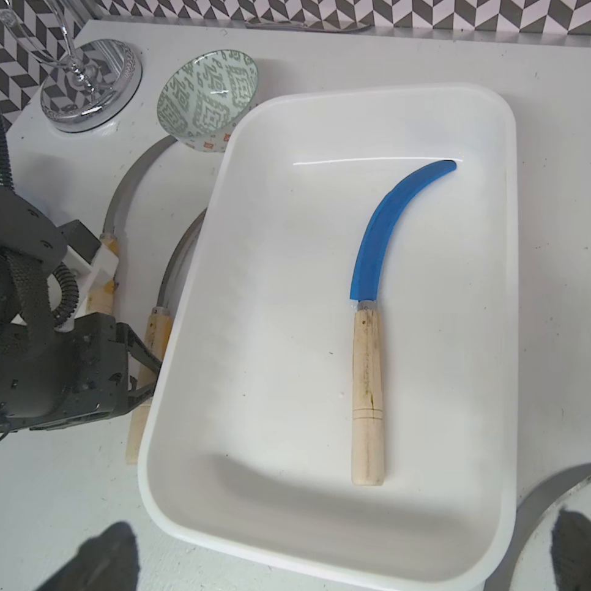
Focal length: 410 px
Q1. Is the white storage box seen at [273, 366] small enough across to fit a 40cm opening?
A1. Yes

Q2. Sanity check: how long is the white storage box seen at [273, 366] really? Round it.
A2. 35cm

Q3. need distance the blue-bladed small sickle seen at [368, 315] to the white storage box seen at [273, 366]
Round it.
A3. 9cm

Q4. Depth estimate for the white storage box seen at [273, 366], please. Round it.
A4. 36cm

